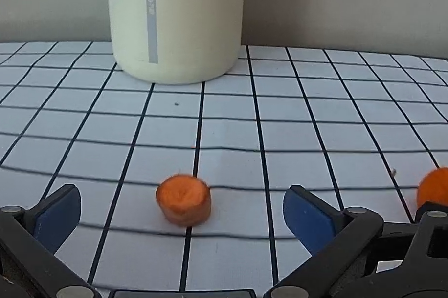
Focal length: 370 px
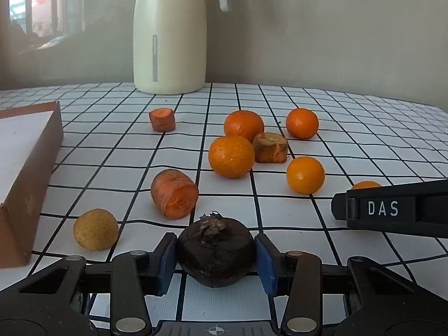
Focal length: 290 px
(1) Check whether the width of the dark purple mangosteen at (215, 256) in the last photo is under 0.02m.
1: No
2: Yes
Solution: 1
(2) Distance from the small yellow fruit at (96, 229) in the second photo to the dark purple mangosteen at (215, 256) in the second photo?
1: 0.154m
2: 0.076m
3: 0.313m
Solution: 2
